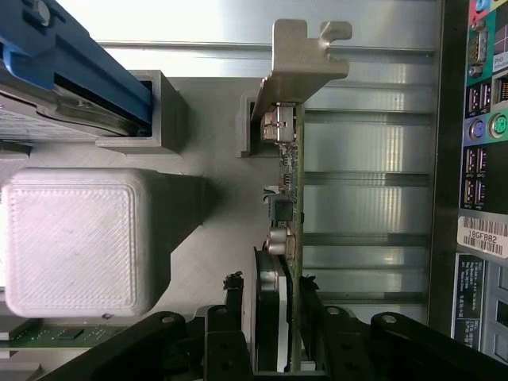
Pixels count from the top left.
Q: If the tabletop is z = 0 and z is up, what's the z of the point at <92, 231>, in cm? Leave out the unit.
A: 14.2
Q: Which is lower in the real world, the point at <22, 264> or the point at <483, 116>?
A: point at <483, 116>
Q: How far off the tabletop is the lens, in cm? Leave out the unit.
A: 19.8
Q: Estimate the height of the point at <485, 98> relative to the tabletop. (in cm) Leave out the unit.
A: 3.2
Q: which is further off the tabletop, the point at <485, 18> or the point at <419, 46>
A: point at <485, 18>
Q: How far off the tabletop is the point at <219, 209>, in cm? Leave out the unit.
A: 0.0
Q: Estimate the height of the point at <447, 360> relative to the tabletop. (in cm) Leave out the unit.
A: 12.3
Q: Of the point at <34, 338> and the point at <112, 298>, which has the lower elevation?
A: point at <34, 338>
